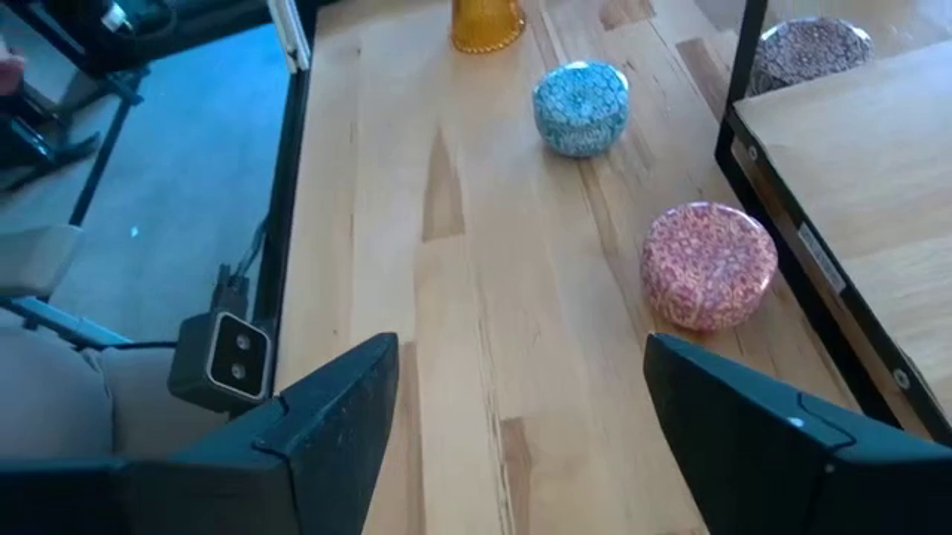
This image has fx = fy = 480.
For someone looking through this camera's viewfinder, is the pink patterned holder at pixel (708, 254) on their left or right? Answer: Right
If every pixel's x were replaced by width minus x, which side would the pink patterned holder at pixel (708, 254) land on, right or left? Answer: Left
